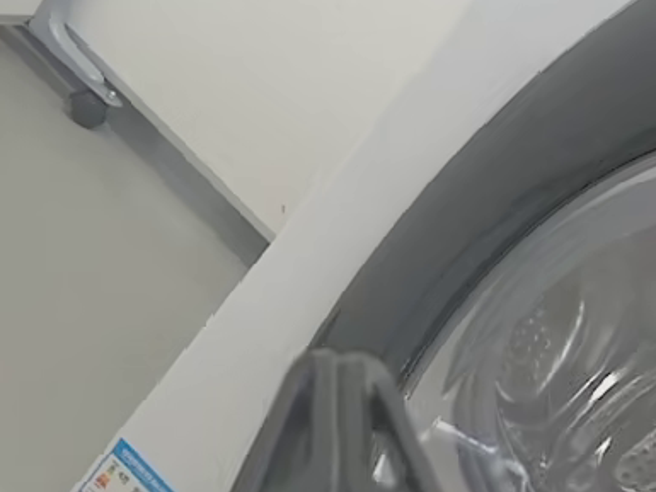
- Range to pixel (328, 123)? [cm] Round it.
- 108cm
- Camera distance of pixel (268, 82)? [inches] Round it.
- 43in
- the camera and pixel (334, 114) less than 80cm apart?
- no
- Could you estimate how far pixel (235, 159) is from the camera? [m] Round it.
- 1.14m
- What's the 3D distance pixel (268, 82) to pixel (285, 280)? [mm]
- 639mm
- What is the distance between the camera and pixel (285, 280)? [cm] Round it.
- 51cm
